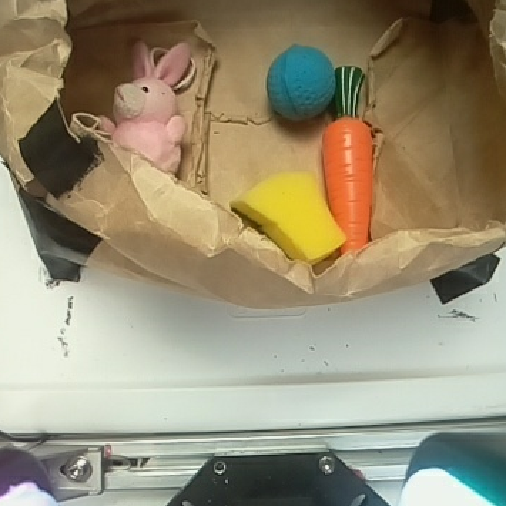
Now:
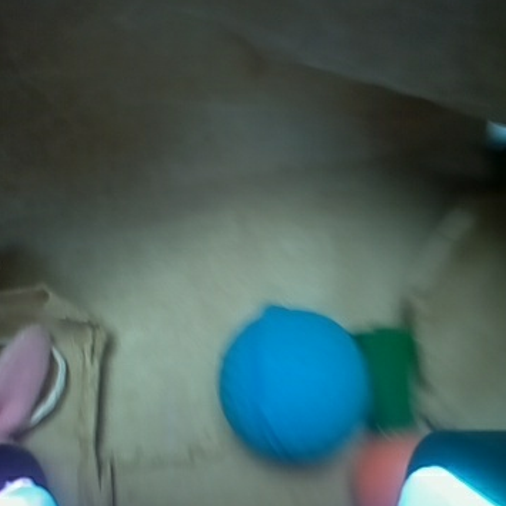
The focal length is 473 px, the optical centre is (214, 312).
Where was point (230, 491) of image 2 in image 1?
[263, 140]
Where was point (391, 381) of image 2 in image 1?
[348, 89]
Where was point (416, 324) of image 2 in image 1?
[371, 78]
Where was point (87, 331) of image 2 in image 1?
[208, 51]
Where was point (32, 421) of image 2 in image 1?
[177, 86]
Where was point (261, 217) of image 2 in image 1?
[303, 16]
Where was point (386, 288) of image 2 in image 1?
[361, 61]
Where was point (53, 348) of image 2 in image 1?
[191, 58]
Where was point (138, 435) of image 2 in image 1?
[224, 107]
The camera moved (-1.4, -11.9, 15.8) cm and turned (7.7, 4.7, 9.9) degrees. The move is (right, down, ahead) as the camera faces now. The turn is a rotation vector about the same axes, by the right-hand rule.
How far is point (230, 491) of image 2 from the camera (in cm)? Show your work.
Match in image 1: (263, 140)
Lens distortion: small
Without the rotation = (263, 140) rotated by (-7.7, -4.7, -9.9) degrees = (199, 207)
Parallax in y = 207 - 491 = -284 px
Pixels from centre = 207 - 312 = -105 px
Depth = (focal length · move down - pixels from centre · move ahead) / parallax = (473 · (-11.9) - (-105) · 15.8) / (-284) = (-5628.7 - (-1659)) / (-284) = -3969.7 / (-284) = 14.0 cm
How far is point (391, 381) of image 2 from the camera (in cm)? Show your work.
Match in image 1: (348, 89)
Lens distortion: too large to triangulate
Depth by eye ≈ 12.7 cm
